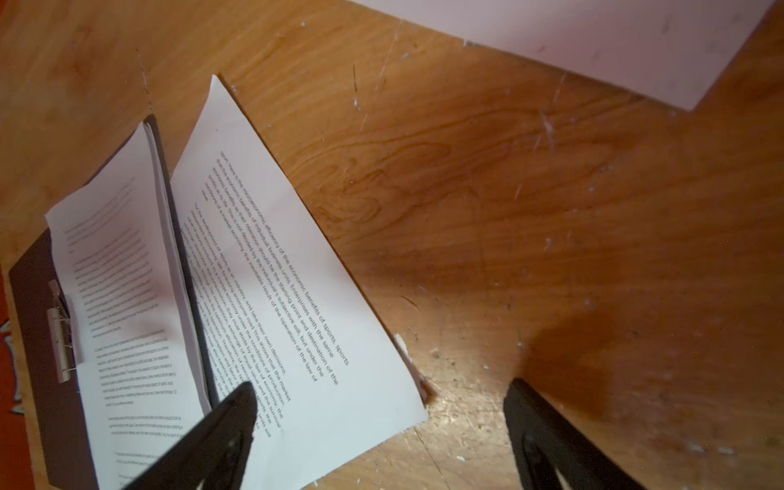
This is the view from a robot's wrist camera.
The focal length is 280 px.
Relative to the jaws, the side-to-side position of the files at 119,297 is twenty-four centimetres left.
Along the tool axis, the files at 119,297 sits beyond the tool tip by fourteen centimetres.
